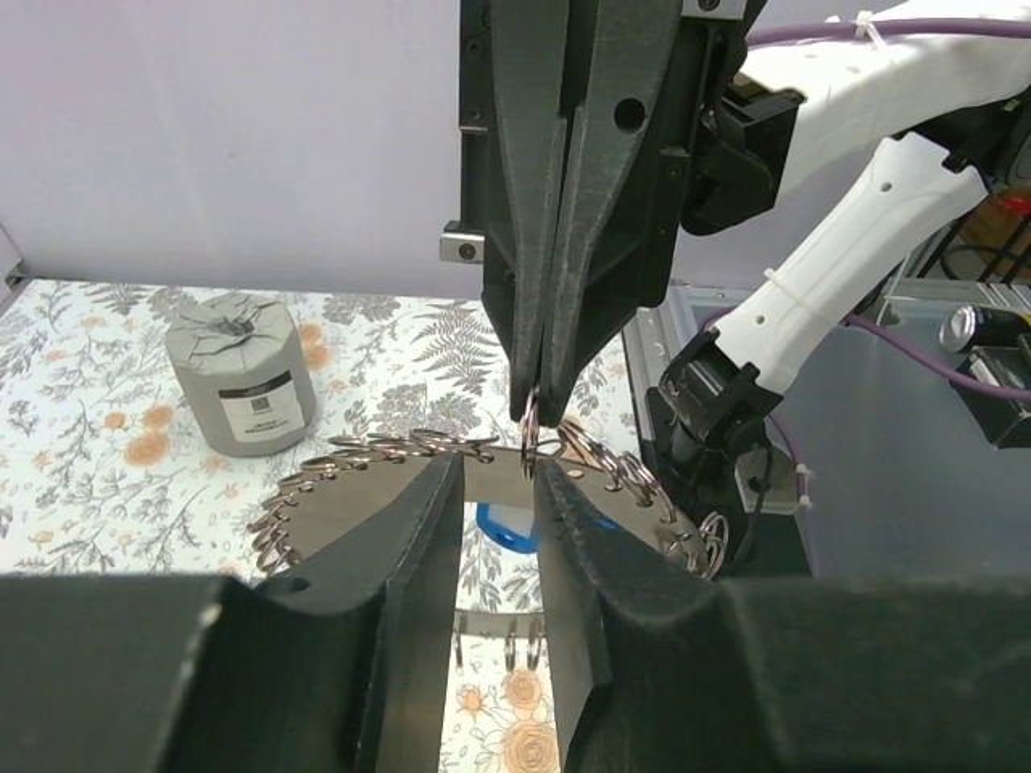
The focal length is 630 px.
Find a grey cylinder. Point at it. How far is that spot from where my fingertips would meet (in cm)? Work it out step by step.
Where the fingertips would meet: pixel (497, 468), depth ≈ 14.9 cm
Grey cylinder: pixel (234, 345), depth ≈ 52.9 cm
Forward = object depth − fingertip depth = 52.9 − 14.9 = 38.0 cm
Right of the fingertips ≈ -22.4 cm
Down from the fingertips ≈ -5.7 cm
Total distance = √(forward² + right² + down²) = √(38.0² + (-22.4)² + (-5.7)²) = 44.5 cm
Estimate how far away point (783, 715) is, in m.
0.029
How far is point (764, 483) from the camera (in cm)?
57.3
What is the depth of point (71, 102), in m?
0.641
